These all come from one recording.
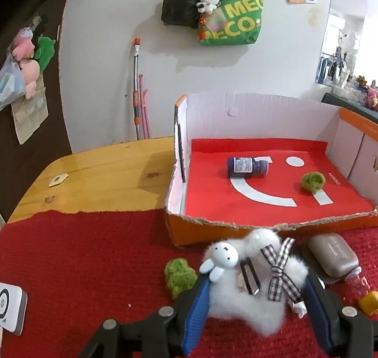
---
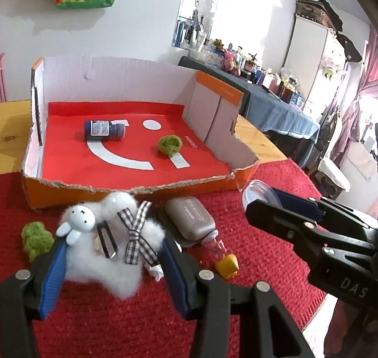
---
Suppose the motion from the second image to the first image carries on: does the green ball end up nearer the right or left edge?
right
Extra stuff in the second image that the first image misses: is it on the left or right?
right
